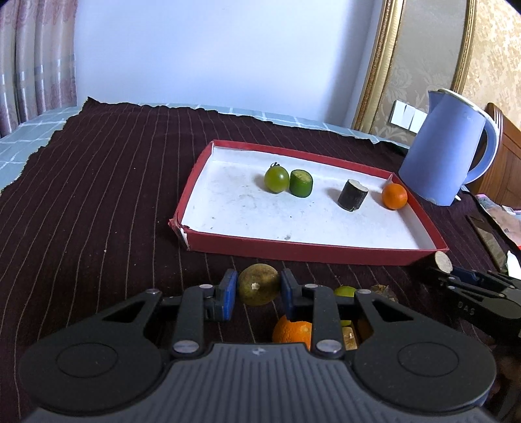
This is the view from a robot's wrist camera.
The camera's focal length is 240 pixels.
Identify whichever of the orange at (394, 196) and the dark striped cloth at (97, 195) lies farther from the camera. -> orange
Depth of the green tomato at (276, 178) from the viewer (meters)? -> 0.305
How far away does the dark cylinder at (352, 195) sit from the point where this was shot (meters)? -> 0.306
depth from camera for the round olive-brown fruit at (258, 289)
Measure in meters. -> 0.134
